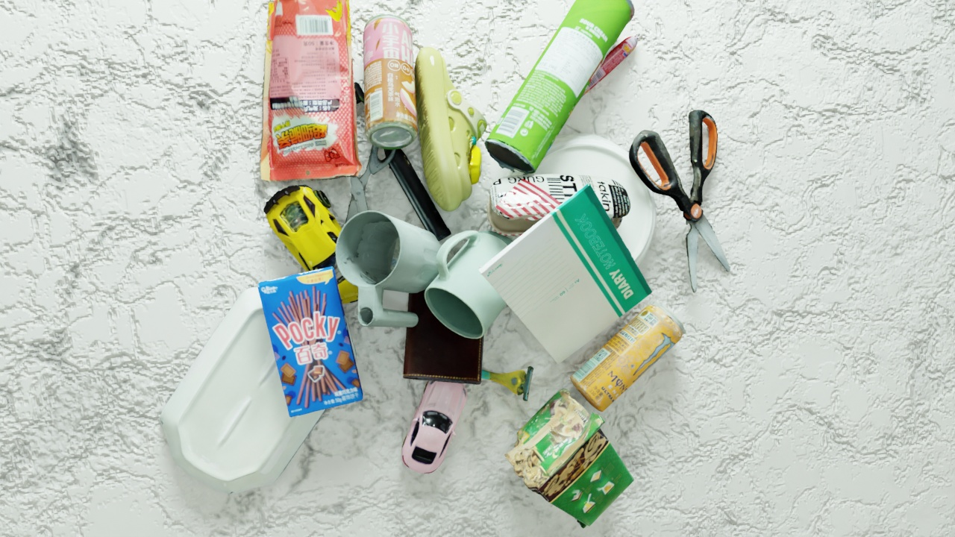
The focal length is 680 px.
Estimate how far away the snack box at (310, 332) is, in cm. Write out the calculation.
Opposite edges: (294, 274), (326, 409)
True span: about 15.7 cm
Span in the image = sqrt((326 - 294)^2 + (409 - 274)^2) = 139 px
Distance = focal length * true span / span in the image = 680 * 15.7 / 139 = 76.8 cm
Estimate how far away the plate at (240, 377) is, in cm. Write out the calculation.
Opposite edges: (265, 322), (172, 457)
True span: about 19.2 cm
Span in the image = sqrt((265 - 172)^2 + (457 - 322)^2) = 164 px
Distance = focal length * true span / span in the image = 680 * 19.2 / 164 = 79.6 cm
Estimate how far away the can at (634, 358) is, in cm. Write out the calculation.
Opposite edges: (583, 396), (670, 315)
True span: about 14.7 cm
Span in the image = sqrt((670 - 583)^2 + (396 - 315)^2) = 119 px
Distance = focal length * true span / span in the image = 680 * 14.7 / 119 = 84.0 cm
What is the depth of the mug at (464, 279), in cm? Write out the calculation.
Opposite edges: (468, 230), (468, 338)
True span: about 12.4 cm
Span in the image = 338 - 230 = 108 px
Distance = focal length * true span / span in the image = 680 * 12.4 / 108 = 78.1 cm
